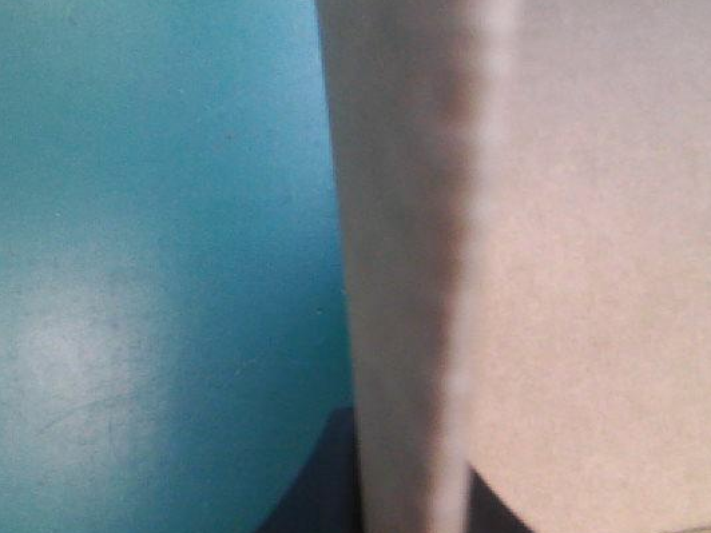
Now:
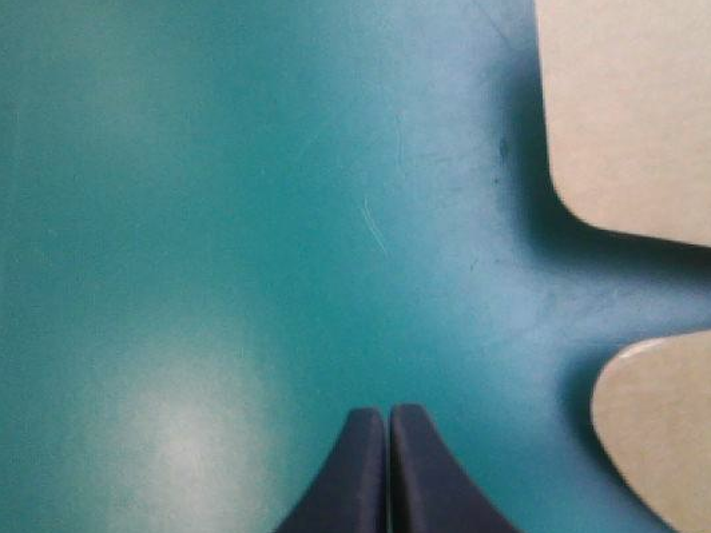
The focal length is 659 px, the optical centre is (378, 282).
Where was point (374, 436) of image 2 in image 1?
on the gripper
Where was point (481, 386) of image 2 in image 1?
out of view
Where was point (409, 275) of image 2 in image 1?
out of view
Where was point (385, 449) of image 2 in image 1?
on the gripper
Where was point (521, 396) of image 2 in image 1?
out of view
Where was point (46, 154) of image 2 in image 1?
out of view
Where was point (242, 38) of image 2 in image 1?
[113, 484]
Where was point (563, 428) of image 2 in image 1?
out of view
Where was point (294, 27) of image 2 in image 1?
[162, 485]
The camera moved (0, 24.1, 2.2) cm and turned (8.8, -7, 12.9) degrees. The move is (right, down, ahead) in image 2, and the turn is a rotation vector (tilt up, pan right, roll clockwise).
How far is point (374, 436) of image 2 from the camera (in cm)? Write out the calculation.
Same point in image 1: it moves with the camera, so can't triangulate
Depth by eye ≈ 10.2 cm
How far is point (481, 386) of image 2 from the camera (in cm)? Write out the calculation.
Same point in image 1: out of view, so can't triangulate
Depth by eye ≈ 23.4 cm
